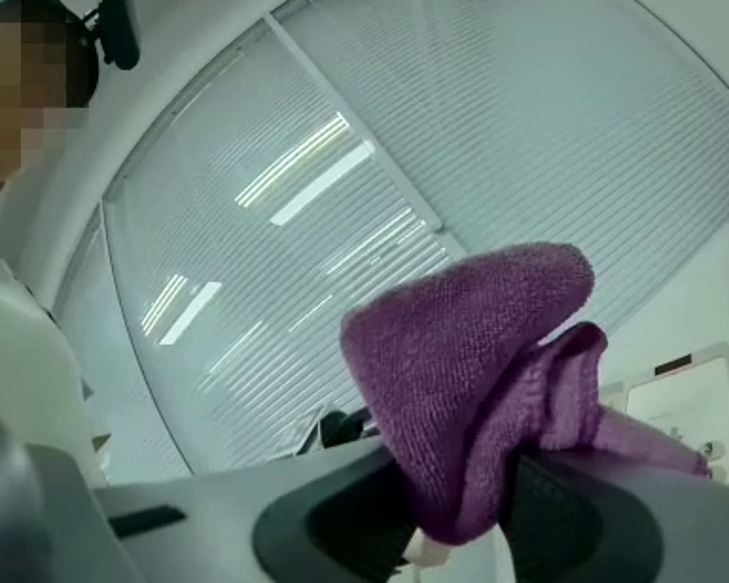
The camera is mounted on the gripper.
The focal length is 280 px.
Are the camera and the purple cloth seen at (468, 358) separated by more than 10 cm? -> No.
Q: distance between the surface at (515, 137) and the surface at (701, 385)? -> About 66.5 cm.
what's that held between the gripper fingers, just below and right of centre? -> A purple cloth
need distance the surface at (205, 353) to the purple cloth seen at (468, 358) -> About 95.7 cm.
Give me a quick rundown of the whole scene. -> A gripper with dark fingers is holding a fuzzy purple cloth in front of large windows or glass panels with horizontal blinds. Bright ceiling lights reflect off the panels, and a person with a pixelated face is partly visible at the left edge. The view is wide and distorted, with pale walls around the panels.
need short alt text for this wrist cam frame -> Gripper holding a purple cloth near window blinds
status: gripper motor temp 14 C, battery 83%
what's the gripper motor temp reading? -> 14 C
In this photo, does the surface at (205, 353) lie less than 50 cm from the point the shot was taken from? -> No.
